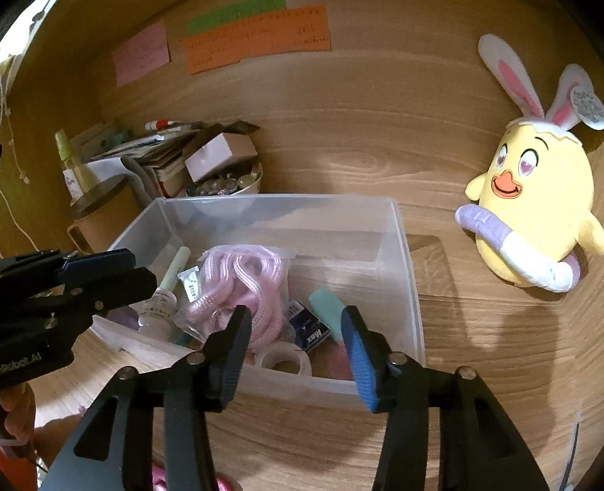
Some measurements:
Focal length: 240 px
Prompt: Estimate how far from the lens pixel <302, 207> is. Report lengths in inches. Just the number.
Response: 8.6

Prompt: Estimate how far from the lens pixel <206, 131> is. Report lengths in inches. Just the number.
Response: 10.5

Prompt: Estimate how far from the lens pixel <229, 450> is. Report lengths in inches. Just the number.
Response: 4.6

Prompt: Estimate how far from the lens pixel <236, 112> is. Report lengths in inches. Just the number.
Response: 11.7

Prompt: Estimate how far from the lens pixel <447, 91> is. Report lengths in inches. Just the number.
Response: 8.1

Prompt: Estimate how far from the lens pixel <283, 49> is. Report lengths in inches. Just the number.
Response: 8.9

